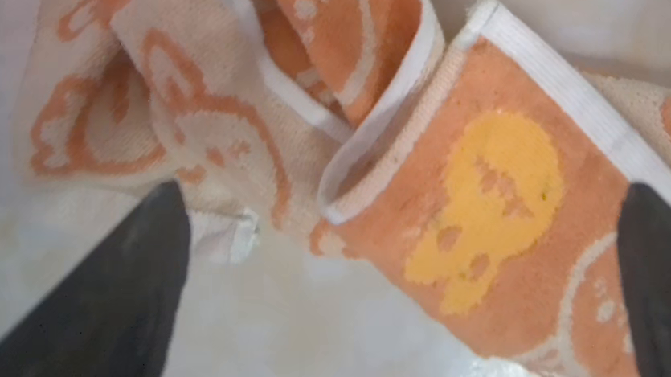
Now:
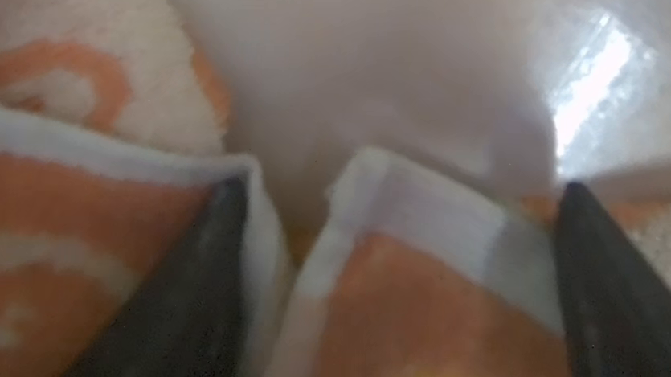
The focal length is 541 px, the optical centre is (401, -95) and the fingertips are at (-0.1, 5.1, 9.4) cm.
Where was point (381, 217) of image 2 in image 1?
[488, 31]
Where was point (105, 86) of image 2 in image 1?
out of view
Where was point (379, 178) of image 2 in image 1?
[490, 11]
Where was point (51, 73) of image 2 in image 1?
out of view
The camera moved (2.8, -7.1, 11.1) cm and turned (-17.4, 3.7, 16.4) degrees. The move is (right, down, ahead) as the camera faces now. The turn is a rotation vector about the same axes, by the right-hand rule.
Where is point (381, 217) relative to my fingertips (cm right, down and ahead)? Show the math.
In image 1: (488, 31)
Lens distortion: small
Corrected for the turn = (488, 31) rotated by (17.4, -3.7, -16.4) degrees = (459, -158)
Disparity in y = -158 − 217 = -375 px
Pixels from centre = -158 − (-95) = -63 px
Depth = (focal length × move down − pixels from centre × move ahead) ÷ disparity = (541 × (-7.1) − (-63) × 11.1) ÷ (-375) = (-3841.1 − (-699.3)) ÷ (-375) = -3141.8 ÷ (-375) = 8.4 cm
Right of the camera ≈ -0.3 cm
Down from the camera ≈ 4.5 cm
From the fingertips = (right, down, depth) − fingertips = (-0.3, 4.5, 8.4) − (-0.1, 5.1, 9.4) = (-0.2, -0.6, -1.0) cm
Between the fingers? yes
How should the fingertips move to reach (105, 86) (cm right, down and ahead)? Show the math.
In image 1: out of view, so can't triangulate
Depth by eye ≈ 8.2 cm
Right of the camera = (x − centre x) × depth ÷ focal length = (105 − 401) × 8.2 ÷ 541 = -4.5 cm
Down from the camera = (y − centre y) × depth ÷ focal length = (86 − (-95)) × 8.2 ÷ 541 = 2.7 cm
From the fingertips = (right, down, depth) − fingertips = (-4.5, 2.7, 8.2) − (-0.1, 5.1, 9.4) = (-4.4, -2.4, -1.2) cm
Between the fingers? no
